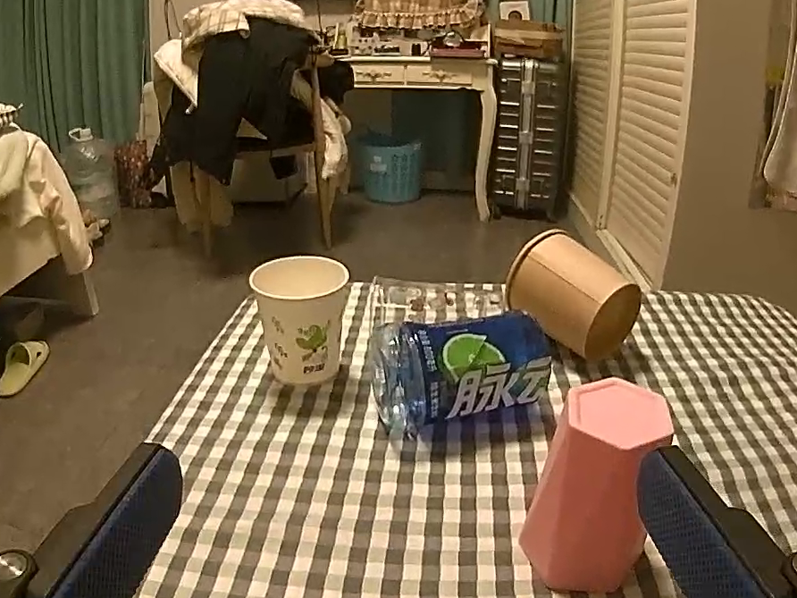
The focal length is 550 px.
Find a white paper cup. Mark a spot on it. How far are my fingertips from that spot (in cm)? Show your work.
Where the fingertips would meet: at (409, 434), depth ≈ 13.1 cm
White paper cup: at (307, 303), depth ≈ 35.9 cm
Ahead = object depth − fingertip depth = 35.9 − 13.1 = 22.8 cm
Right of the fingertips ≈ -6.8 cm
Down from the fingertips ≈ -2.7 cm
Straight-line distance = √(ahead² + right² + down²) = √(22.8² + (-6.8)² + (-2.7)²) = 23.9 cm
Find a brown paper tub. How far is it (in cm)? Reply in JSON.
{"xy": [566, 287], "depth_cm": 40.9}
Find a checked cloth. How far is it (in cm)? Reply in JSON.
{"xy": [338, 589], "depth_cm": 23.9}
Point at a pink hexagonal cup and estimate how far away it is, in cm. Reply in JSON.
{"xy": [581, 537], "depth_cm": 22.1}
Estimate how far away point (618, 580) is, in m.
0.23
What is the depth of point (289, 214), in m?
2.38
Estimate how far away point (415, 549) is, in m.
0.26
